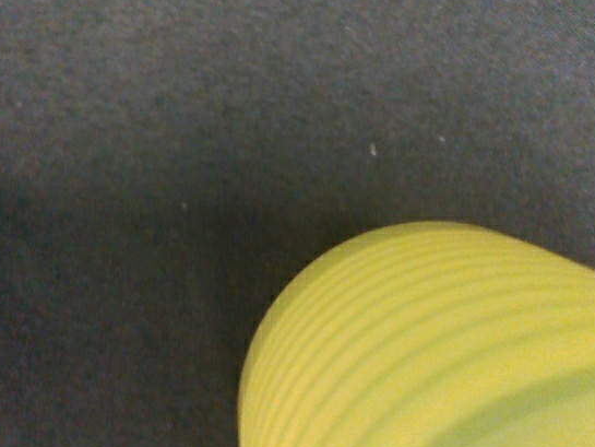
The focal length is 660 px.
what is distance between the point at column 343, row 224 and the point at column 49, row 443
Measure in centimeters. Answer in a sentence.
As the crow flies, the point at column 343, row 224 to the point at column 49, row 443 is 7.3cm.
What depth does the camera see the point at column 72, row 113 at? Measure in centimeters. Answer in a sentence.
The range from the camera to the point at column 72, row 113 is 13.1cm.
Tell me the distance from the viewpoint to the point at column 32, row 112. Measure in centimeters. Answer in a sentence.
The range from the camera to the point at column 32, row 112 is 13.1cm.
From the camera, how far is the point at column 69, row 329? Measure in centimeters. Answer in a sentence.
The picture puts the point at column 69, row 329 at a depth of 13.1cm.
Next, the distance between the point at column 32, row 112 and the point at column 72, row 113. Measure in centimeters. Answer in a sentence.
distance from the point at column 32, row 112 to the point at column 72, row 113 is roughly 0.8cm
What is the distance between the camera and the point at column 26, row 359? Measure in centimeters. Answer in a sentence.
The picture puts the point at column 26, row 359 at a depth of 13.1cm.
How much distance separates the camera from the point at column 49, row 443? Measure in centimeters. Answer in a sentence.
The z-distance from the camera to the point at column 49, row 443 is 13.1cm.
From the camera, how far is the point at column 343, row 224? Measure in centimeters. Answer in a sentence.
The distance between the lens and the point at column 343, row 224 is 13.2cm.
